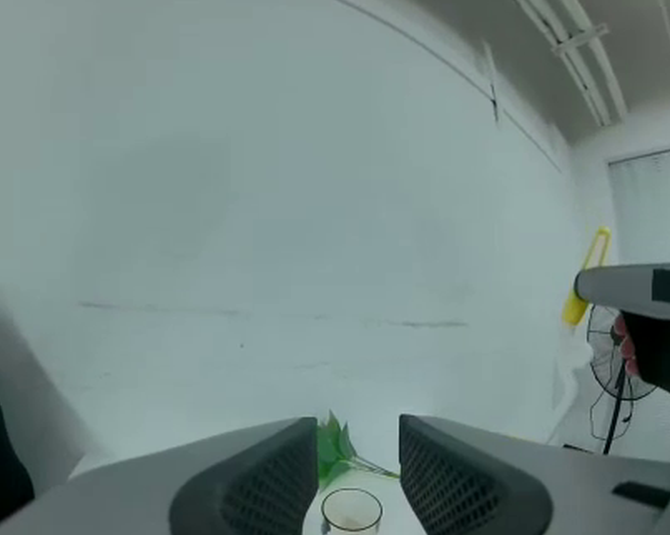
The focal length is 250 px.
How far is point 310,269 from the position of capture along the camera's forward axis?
22.77 inches

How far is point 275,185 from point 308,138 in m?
0.159

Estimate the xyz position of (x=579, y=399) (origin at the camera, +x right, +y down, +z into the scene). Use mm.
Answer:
(1921, 1003, 1283)

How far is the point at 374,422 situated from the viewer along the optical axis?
60.1cm

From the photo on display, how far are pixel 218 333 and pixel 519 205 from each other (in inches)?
53.34

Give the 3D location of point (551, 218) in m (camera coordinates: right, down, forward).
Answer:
(1.330, -0.345, 1.249)

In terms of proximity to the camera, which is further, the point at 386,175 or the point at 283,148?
the point at 386,175

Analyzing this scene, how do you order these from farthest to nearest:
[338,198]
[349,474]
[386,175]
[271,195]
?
1. [386,175]
2. [338,198]
3. [271,195]
4. [349,474]

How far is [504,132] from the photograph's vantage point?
108.4 cm

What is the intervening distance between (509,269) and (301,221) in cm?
91.5

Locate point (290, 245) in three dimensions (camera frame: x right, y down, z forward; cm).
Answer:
(-10.1, -5.1, 56.5)

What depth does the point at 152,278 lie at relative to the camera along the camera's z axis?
44.0 centimetres

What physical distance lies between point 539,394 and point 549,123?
2.093m

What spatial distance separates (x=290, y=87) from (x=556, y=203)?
1.755 metres

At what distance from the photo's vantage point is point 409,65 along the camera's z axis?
81.7 centimetres

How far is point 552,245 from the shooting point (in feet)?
4.008

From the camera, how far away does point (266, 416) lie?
1.631 feet

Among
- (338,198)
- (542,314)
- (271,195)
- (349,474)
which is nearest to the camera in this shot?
(349,474)

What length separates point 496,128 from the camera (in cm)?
104.3

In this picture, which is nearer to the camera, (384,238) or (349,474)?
(349,474)

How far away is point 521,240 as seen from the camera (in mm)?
1023

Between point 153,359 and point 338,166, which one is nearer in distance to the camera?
point 153,359

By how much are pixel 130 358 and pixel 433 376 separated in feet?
2.585
